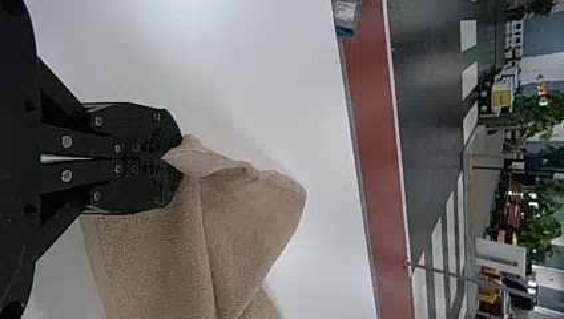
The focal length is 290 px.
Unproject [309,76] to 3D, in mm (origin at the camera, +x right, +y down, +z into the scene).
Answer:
(39, -119, 419)

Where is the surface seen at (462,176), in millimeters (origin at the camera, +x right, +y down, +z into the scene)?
(3655, 362, 5806)

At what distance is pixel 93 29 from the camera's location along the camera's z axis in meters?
0.21

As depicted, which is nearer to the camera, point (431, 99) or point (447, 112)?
point (431, 99)

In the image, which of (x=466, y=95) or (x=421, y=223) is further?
(x=466, y=95)

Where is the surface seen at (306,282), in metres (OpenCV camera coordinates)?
(0.037, 0.187, 0.431)

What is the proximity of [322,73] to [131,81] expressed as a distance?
0.944ft

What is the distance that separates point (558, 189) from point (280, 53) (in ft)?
39.52

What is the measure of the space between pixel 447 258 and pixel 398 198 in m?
2.85

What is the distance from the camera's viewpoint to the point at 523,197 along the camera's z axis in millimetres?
9104

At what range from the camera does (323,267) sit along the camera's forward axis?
0.47 meters

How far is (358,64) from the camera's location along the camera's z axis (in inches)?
89.50

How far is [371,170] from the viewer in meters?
2.52

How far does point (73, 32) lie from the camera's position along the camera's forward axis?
0.21 metres

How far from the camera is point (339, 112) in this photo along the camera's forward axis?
0.48 meters

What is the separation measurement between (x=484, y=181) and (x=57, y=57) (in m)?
9.39

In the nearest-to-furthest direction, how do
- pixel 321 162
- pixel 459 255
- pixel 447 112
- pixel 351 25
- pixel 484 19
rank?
pixel 321 162 → pixel 351 25 → pixel 447 112 → pixel 459 255 → pixel 484 19

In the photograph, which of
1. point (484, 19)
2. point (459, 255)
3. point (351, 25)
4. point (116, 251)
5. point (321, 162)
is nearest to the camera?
point (116, 251)

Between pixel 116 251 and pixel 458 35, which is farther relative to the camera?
pixel 458 35

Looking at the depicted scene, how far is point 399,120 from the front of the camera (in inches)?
119.68

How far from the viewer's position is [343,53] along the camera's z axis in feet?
6.85

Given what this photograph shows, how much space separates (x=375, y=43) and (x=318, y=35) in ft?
7.75

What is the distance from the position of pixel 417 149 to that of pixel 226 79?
363.4cm
